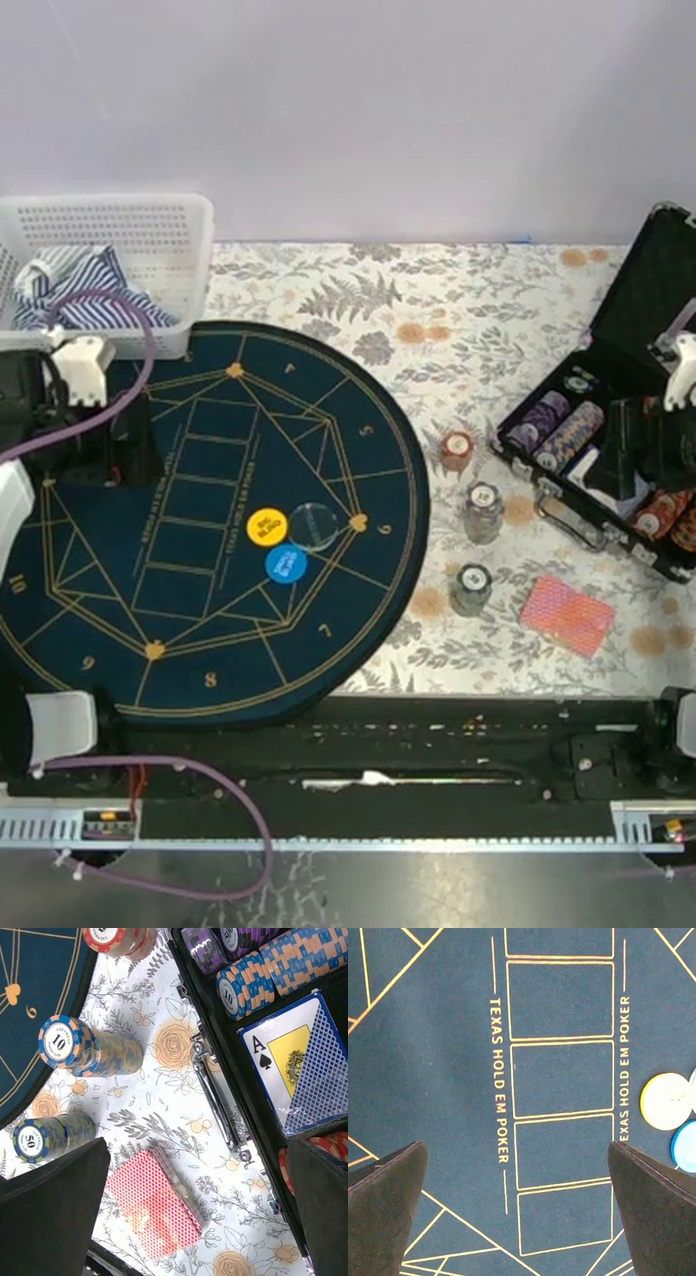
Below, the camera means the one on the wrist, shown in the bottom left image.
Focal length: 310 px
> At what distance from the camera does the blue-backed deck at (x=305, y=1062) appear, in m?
Maybe 0.230 m.
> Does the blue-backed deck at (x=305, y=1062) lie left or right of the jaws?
Going by the photo, right.
